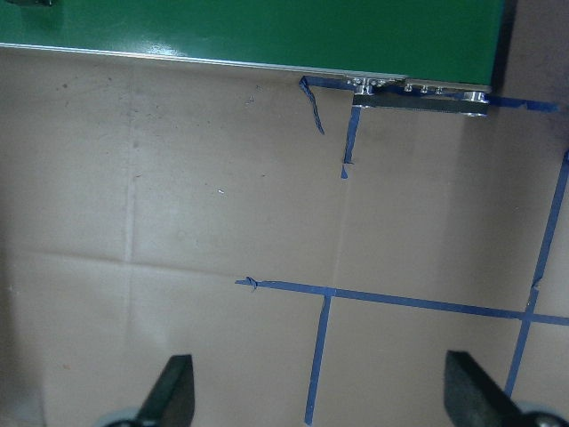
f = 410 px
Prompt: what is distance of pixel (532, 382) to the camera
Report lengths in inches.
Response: Approx. 20.0in

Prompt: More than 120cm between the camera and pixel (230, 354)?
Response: No

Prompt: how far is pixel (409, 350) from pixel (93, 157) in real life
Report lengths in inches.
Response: Approx. 17.5in

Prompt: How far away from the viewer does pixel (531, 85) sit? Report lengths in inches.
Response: Approx. 17.4in

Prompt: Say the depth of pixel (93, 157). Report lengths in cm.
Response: Approx. 48.4cm

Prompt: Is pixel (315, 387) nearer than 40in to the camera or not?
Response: Yes

